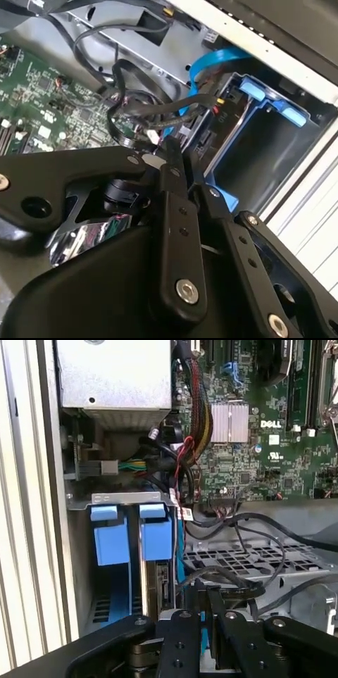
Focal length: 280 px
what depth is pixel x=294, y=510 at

approx. 0.367 m

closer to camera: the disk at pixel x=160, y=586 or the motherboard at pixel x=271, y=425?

the disk

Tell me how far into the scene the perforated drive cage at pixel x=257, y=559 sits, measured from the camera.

approx. 0.317 m

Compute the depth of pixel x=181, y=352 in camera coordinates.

approx. 0.240 m

